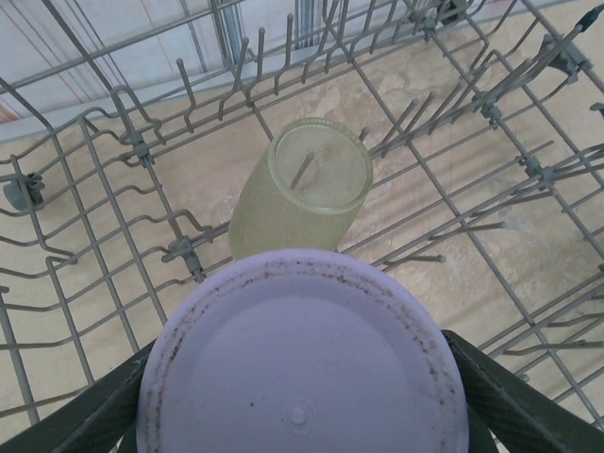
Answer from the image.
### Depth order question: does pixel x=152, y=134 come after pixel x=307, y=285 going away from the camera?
Yes

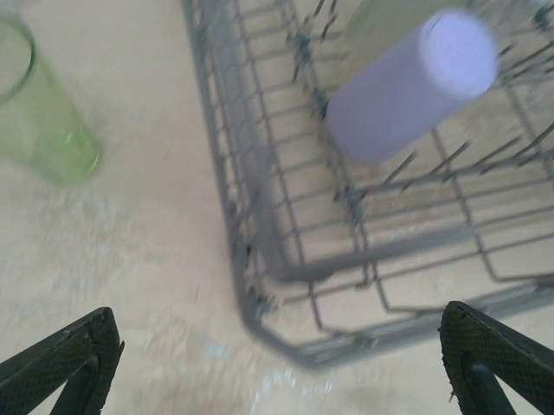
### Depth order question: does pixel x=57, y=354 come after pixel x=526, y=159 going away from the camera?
No

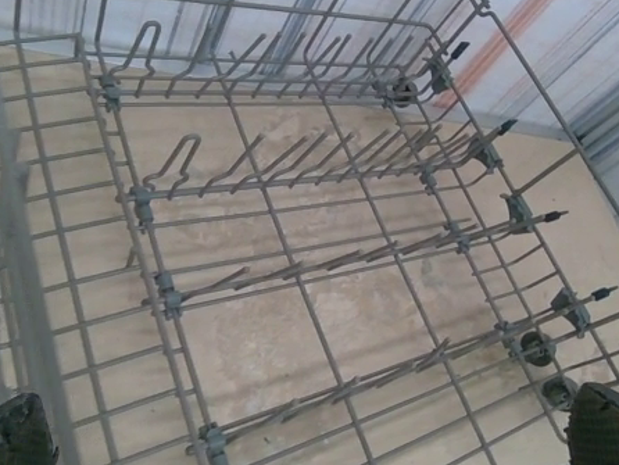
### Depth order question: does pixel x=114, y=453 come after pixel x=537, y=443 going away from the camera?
No

